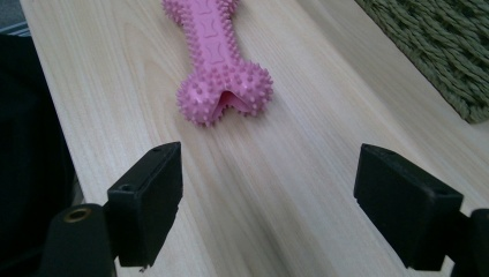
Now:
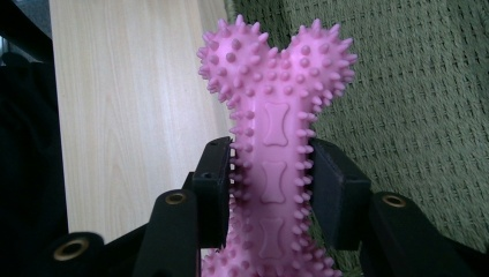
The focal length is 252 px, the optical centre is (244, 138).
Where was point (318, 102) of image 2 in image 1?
moved
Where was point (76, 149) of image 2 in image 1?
[69, 58]
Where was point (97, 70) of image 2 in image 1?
out of view
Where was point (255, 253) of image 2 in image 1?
out of view
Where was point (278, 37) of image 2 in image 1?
out of view
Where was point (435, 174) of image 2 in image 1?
out of view
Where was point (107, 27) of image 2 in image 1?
out of view
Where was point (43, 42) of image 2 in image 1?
out of view
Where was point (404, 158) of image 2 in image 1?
out of view
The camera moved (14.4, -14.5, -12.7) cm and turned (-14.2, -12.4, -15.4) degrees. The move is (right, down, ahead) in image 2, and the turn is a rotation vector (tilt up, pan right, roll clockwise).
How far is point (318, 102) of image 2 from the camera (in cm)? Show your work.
Same point in image 1: it moved, so can't triangulate
Estimated depth: about 8.2 cm
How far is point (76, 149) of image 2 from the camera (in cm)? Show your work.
Same point in image 1: (69, 58)
Lens distortion: small
With the camera's turn undone = (69, 58) rotated by (14.2, 12.4, 15.4) degrees = (158, -43)
Disparity in y = -43 - 149 = -192 px
Pixels from centre = -43 - 138 = -181 px
Depth = (focal length * move down - pixels from centre * move ahead) / disparity = (252 * (-14.5) - (-181) * (-12.7)) / (-192) = (-3654 - 2298.7) / (-192) = -5952.7 / (-192) = 31.0 cm
